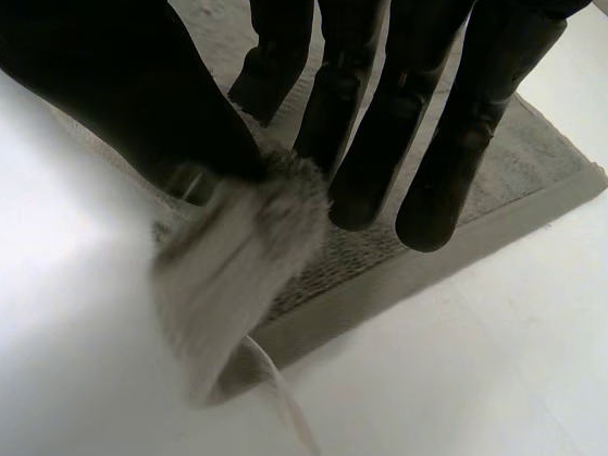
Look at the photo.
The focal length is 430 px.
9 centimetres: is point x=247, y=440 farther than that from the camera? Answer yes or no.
Yes
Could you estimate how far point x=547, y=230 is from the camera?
The depth is 25.6 centimetres.
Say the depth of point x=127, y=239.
About 16.7 centimetres.
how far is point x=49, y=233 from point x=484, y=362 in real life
Estimated: 19.0 centimetres.
